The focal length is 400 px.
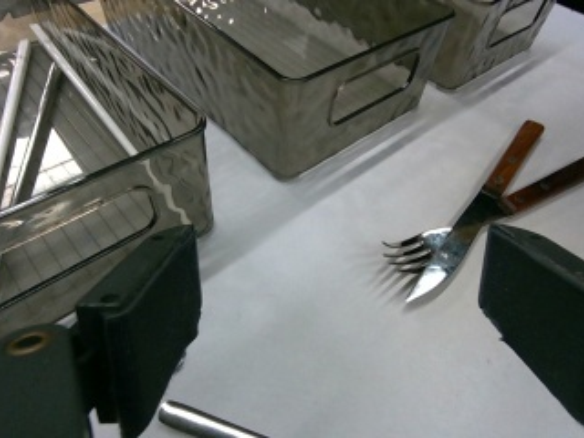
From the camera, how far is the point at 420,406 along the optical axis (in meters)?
0.180

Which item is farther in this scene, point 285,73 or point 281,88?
point 285,73

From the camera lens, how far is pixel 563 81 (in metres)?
0.362

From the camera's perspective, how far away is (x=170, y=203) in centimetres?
19.4

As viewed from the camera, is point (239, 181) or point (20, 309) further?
point (239, 181)

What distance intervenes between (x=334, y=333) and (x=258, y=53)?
0.262m

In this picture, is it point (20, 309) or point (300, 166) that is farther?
point (300, 166)

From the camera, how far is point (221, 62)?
24.1 cm

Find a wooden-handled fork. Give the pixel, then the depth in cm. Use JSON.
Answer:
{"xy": [420, 249], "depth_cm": 23.2}

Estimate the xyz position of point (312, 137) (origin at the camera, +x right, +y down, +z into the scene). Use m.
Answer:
(0.013, -0.050, 0.246)

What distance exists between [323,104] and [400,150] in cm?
8.7

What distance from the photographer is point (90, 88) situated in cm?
30.5

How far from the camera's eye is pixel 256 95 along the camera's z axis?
22.9 cm

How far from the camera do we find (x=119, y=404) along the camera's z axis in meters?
0.067

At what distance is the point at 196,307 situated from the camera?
97 millimetres

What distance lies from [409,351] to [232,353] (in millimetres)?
88

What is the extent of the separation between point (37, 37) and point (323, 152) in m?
0.265

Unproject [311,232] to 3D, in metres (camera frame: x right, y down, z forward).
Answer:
(0.012, 0.008, 0.238)
